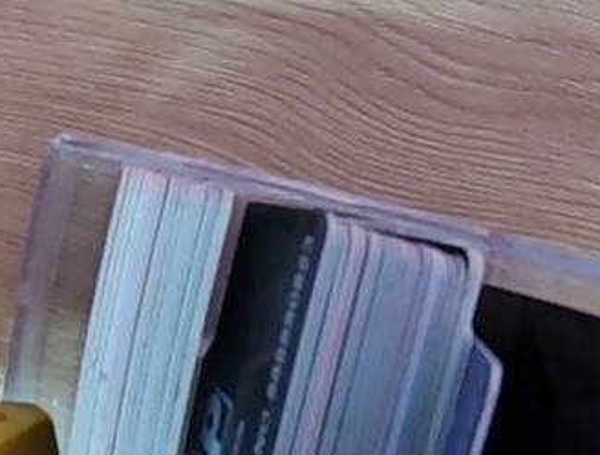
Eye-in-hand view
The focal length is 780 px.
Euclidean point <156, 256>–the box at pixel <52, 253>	0.070 meters
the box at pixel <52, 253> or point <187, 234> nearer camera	point <187, 234>
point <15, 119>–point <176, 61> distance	0.039 meters
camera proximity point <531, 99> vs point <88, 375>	point <88, 375>
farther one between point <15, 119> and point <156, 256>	point <15, 119>
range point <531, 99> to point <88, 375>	0.102 meters
